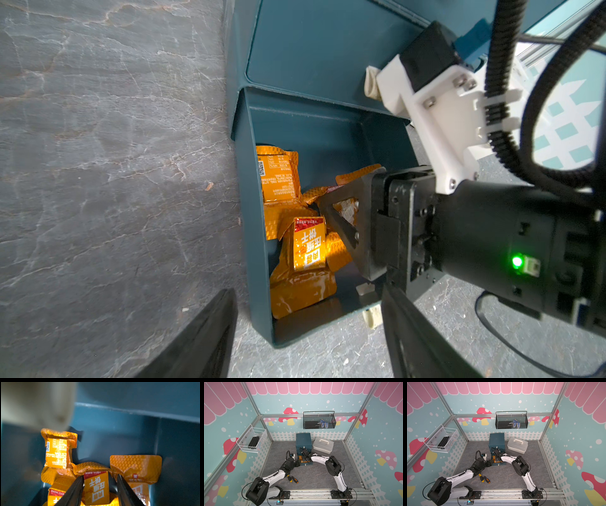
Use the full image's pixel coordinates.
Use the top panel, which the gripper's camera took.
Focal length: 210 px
(1) Tool tip moves 6 inches along its heading. Still short of the cookies near [307, 248] afterwards?
1. Yes
2. No
Solution: 2
